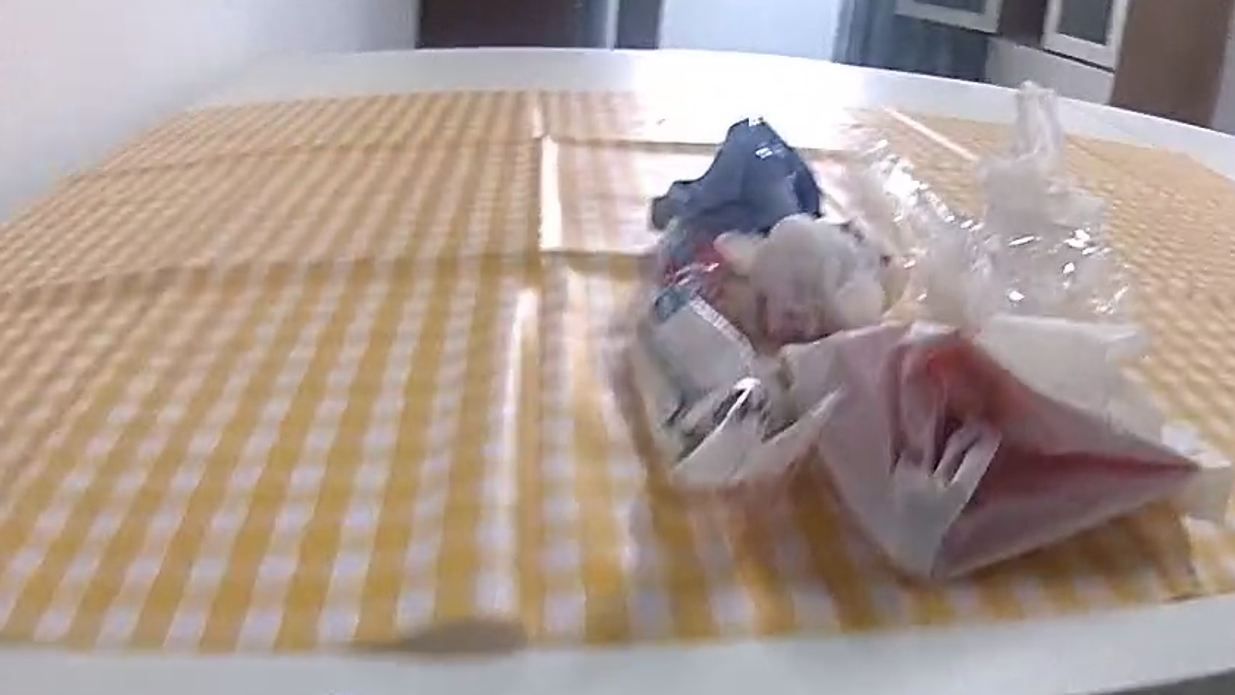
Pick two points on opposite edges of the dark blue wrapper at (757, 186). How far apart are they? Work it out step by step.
True size ≈ 6.3 cm
Edge pixels: (701, 240), (795, 151)
Size in pixels = √((795 − 701)² + (240 − 151)²) = 129 px
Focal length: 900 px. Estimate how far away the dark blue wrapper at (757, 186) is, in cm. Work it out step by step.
Depth = focal length × true size / size in pixels = 900 × 6.3 / 129 = 44.0 cm
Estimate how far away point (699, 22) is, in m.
3.426
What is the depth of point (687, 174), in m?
0.589
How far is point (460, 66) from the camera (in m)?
0.965
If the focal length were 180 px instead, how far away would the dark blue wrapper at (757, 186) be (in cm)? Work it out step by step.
Depth = focal length × true size / size in pixels = 180 × 6.3 / 129 = 8.8 cm
